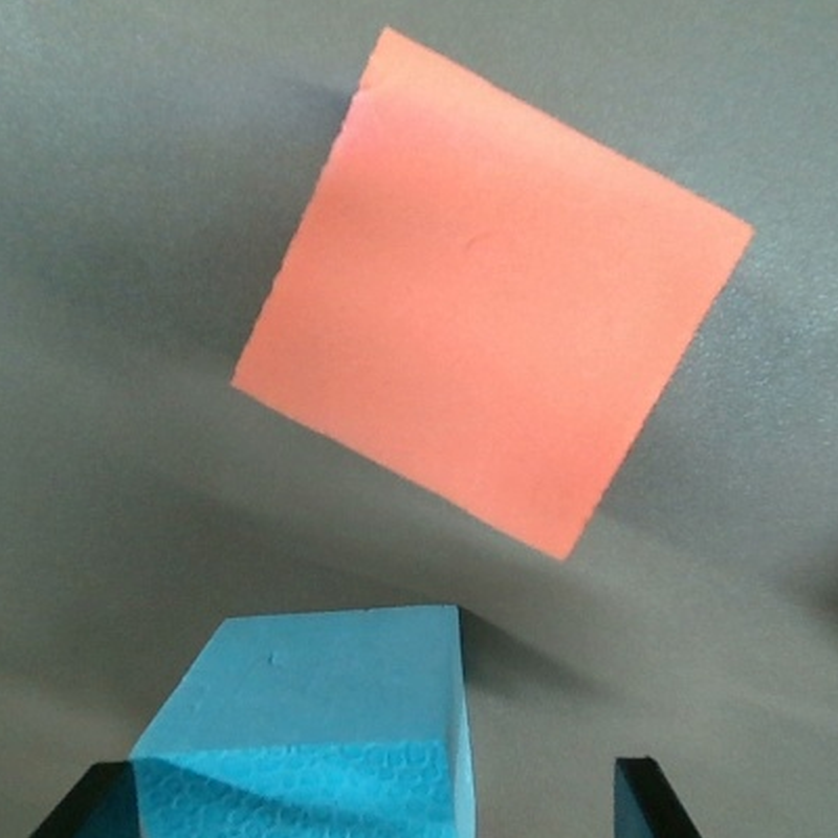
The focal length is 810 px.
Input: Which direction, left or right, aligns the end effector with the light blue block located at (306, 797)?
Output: To grasp the light blue block located at (306, 797), the jaws have to slide left.
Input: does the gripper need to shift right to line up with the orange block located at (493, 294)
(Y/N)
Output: Y
